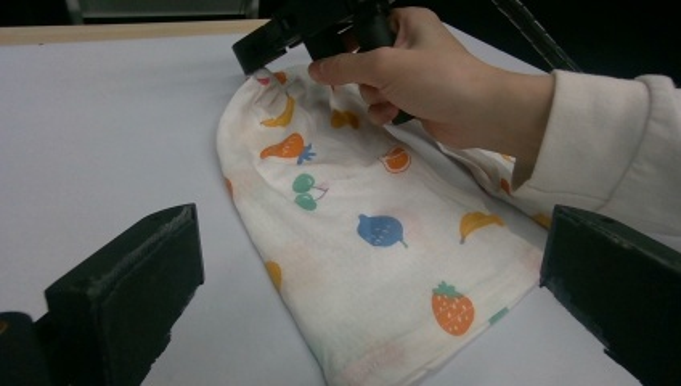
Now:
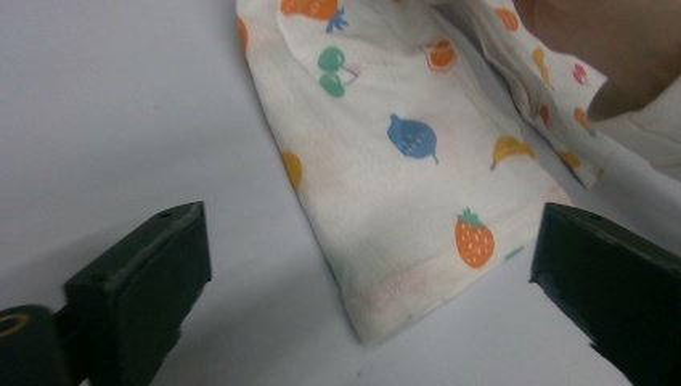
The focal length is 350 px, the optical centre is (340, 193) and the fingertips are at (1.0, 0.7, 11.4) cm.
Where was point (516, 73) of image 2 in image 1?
[472, 158]
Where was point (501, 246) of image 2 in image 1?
[483, 311]
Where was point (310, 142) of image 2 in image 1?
[288, 250]
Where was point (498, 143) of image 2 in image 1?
[464, 220]
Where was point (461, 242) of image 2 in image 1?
[439, 312]
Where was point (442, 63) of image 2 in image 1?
[399, 166]
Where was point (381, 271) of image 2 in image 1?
[359, 348]
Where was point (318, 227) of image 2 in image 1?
[298, 318]
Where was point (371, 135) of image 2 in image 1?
[342, 235]
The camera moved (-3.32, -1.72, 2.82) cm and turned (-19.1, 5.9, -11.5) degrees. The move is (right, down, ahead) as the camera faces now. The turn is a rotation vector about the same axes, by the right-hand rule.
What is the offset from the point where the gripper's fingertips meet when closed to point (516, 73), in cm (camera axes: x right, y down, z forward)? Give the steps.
In image 1: (472, 158)
Lens distortion: small
With the camera's turn undone = (472, 158) rotated by (19.1, -5.9, 11.5) degrees = (457, 62)
Disparity in x = 457 − 516 = -59 px
Pixels from centre = 457 − 340 = 117 px
Depth = (focal length × move right − pixels from centre × move ahead) ÷ disparity = (350 × (-3.32) − 117 × 2.82) ÷ (-59) = (-1162 − 329.94) ÷ (-59) = -1491.94 ÷ (-59) = 25.3 cm
Right of the camera = (x − centre x) × depth ÷ focal length = (516 − 340) × 25.3 ÷ 350 = 12.7 cm
Down from the camera = (y − centre y) × depth ÷ focal length = (73 − 193) × 25.3 ÷ 350 = -8.7 cm
Offset = (right, down, depth) − fingertips = (12.7, -8.7, 25.3) − (1.0, 0.7, 11.4) = (11.7, -9.4, 13.9) cm
Between the fingers? no
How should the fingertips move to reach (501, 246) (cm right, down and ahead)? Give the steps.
In image 1: (483, 311)
Lens distortion: small
With the camera's turn undone = (483, 311) rotated by (19.1, -5.9, 11.5) degrees = (423, 209)
Disparity in x = 423 − 501 = -78 px
Pixels from centre = 423 − 340 = 83 px
Depth = (focal length × move right − pixels from centre × move ahead) ÷ disparity = (350 × (-3.32) − 83 × 2.82) ÷ (-78) = (-1162 − 234.06) ÷ (-78) = -1396.06 ÷ (-78) = 17.9 cm
Right of the camera = (x − centre x) × depth ÷ focal length = (501 − 340) × 17.9 ÷ 350 = 8.2 cm
Down from the camera = (y − centre y) × depth ÷ focal length = (246 − 193) × 17.9 ÷ 350 = 2.7 cm
Offset = (right, down, depth) − fingertips = (8.2, 2.7, 17.9) − (1.0, 0.7, 11.4) = (7.2, 2.0, 6.5) cm
Between the fingers? no
